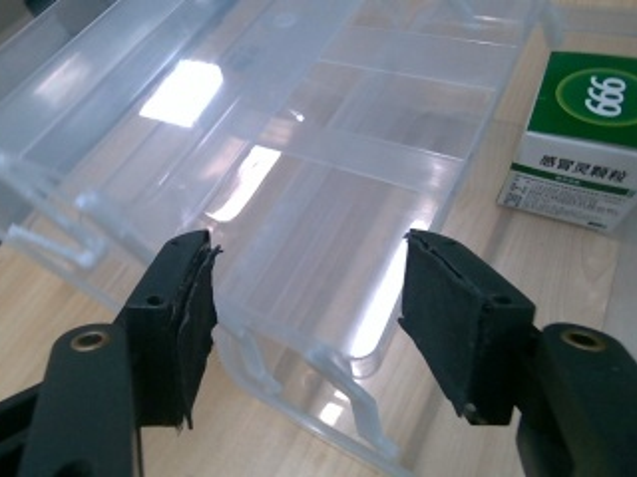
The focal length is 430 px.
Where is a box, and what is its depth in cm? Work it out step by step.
Location: (588, 163)
Edge pixels: (568, 220), (622, 57)
Span in pixels = sqrt((622 - 568)**2 + (220 - 57)**2) = 172 px
Actual span ~ 11.0 cm
Distance = focal length * actual span / span in pixels = 430 * 11.0 / 172 = 27.5 cm
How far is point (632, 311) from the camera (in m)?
0.271
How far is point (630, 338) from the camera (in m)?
0.263
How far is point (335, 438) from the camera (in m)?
0.269
